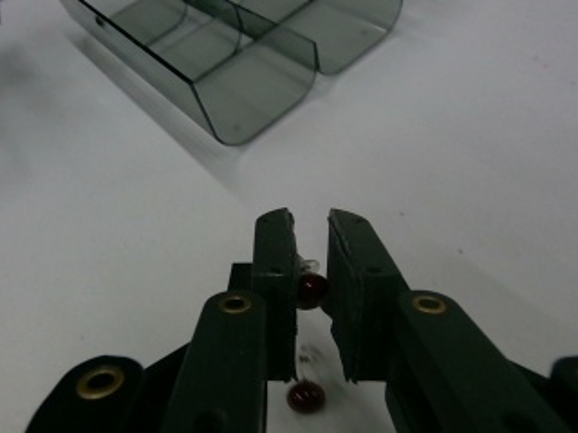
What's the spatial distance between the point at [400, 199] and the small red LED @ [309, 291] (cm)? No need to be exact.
about 8cm
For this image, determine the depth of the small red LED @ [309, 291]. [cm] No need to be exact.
about 9cm
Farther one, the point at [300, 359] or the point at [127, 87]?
the point at [127, 87]
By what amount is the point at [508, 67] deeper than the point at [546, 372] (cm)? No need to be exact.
about 7cm
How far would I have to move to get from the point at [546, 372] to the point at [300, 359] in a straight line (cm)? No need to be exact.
about 7cm
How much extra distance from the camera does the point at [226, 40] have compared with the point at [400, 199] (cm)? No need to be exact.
about 8cm
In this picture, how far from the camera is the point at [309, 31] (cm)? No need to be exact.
about 22cm
